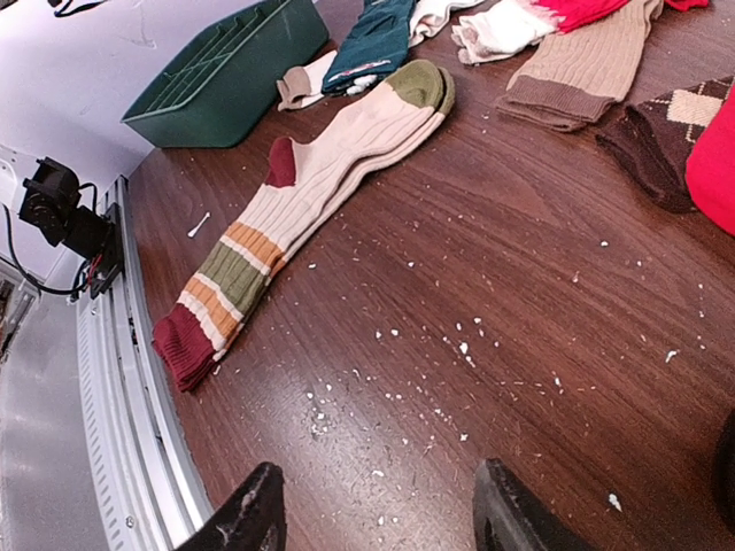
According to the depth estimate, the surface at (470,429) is 6.6 inches from the camera.
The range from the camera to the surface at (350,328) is 8.8 inches.
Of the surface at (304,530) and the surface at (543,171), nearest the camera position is the surface at (304,530).
